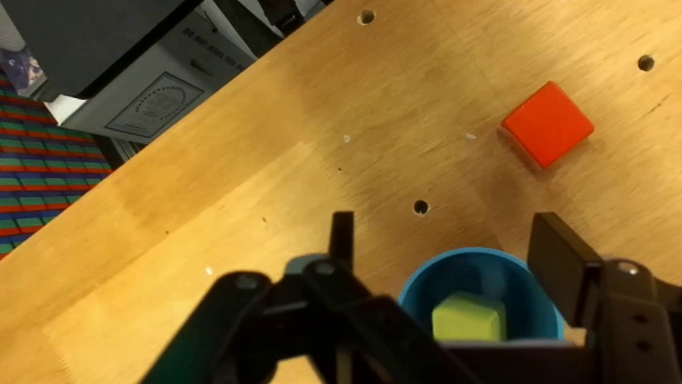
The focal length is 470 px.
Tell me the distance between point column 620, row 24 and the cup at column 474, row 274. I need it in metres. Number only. 0.182
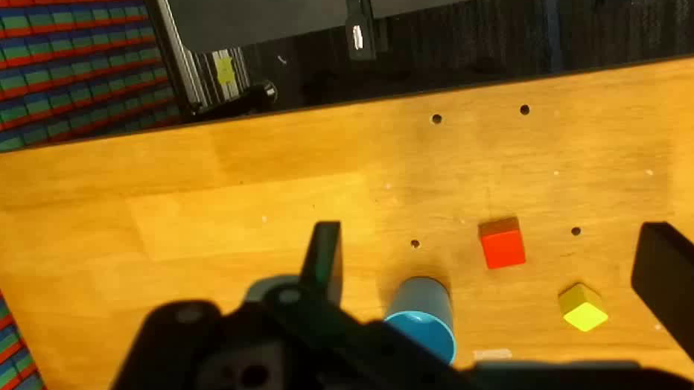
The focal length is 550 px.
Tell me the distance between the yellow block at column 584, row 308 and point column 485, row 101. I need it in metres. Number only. 0.223
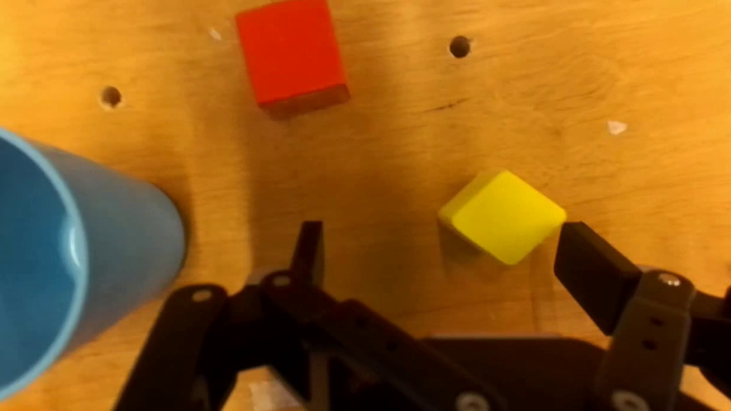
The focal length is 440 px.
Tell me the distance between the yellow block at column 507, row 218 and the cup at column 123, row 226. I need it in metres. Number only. 0.137
